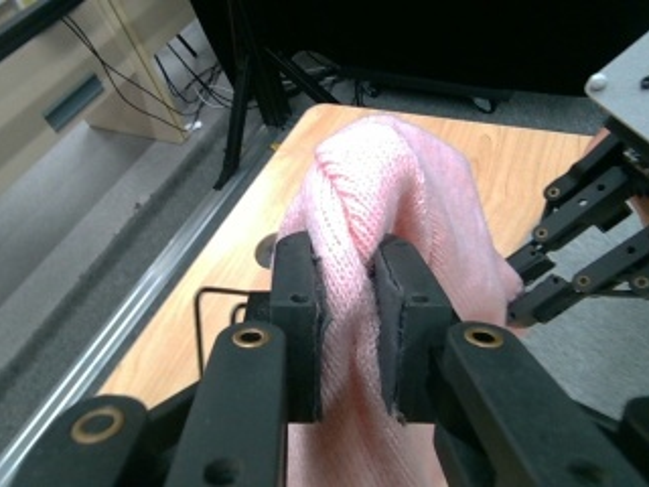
Query: The surface at (163, 244): more than 2.6 m from the lens or not? Write 1 for yes and 0 for no.
Result: 0
Query: Depth of the surface at (165, 311) from the viewer in metres? No need to be exact. Answer in a sentence.
Result: The depth is 0.5 m.
Query: Camera-to-surface at (183, 104) range in metres? No need to be exact. Tell me briefly.
Result: Maybe 1.8 m.
Query: Judging from the image, how far is the surface at (510, 226) from the surface at (165, 311) in metres? No need to be exact. Tell me briefly.
Result: approx 0.4 m
